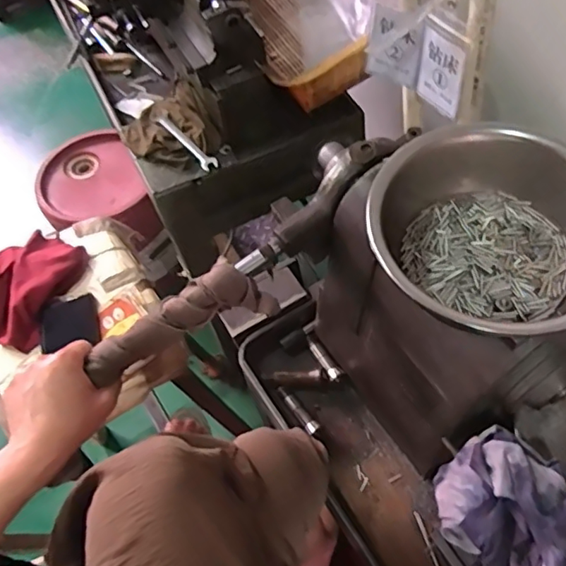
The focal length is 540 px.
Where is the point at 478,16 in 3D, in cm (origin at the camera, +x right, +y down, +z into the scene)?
(18.9, -25.4, 51.7)

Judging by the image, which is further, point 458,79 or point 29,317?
point 29,317

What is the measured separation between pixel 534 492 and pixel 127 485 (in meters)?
0.28

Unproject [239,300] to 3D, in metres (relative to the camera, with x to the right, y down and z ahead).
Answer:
(-0.038, 0.018, 0.507)

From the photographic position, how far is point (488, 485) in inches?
14.90

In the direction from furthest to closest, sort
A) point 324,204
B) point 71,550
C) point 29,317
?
point 29,317, point 324,204, point 71,550

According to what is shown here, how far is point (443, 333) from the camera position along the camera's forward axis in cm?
43.1

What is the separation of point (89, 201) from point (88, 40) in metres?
0.40

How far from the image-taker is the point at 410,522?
0.59 meters

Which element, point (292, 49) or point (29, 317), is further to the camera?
point (292, 49)

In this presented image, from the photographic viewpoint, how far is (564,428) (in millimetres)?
453

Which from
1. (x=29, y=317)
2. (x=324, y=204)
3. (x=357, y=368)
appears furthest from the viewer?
(x=29, y=317)

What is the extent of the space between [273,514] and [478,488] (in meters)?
0.19

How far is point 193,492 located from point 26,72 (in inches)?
92.94

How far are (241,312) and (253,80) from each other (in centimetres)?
36.3

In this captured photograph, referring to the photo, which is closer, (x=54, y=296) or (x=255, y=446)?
(x=255, y=446)

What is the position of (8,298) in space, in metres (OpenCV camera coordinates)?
(-0.365, 0.023, 0.767)

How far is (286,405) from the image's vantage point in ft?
2.16

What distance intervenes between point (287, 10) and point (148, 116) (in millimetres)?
364

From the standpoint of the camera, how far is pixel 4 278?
79.1 cm

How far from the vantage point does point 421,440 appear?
53.6cm

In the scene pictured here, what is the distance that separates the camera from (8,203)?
103.72 inches

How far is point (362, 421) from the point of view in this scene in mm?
654
